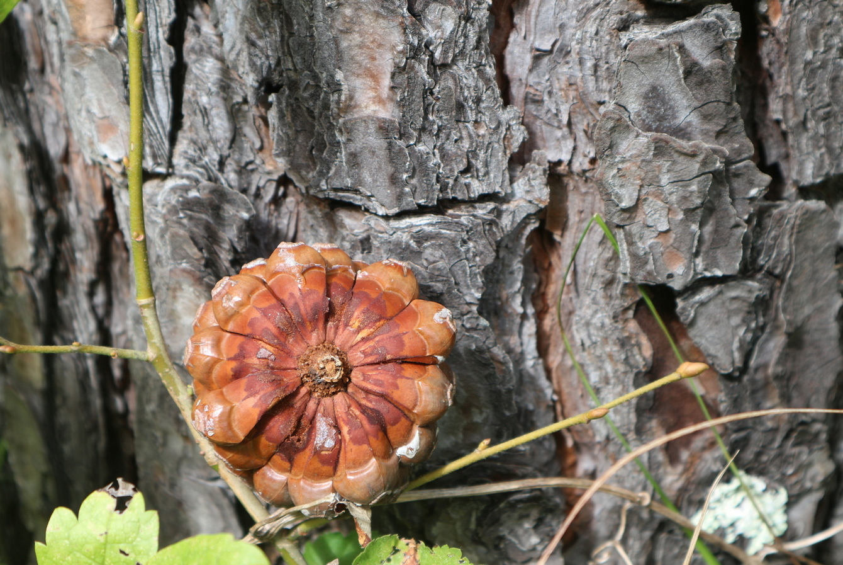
Does a 3 cm opening suffice to grasp the pine cone @ <321, 375> across its width? Return a boolean.
False
How wide is the pine cone center @ <324, 369>, for grasping purposes? Round it.
About 1 cm.
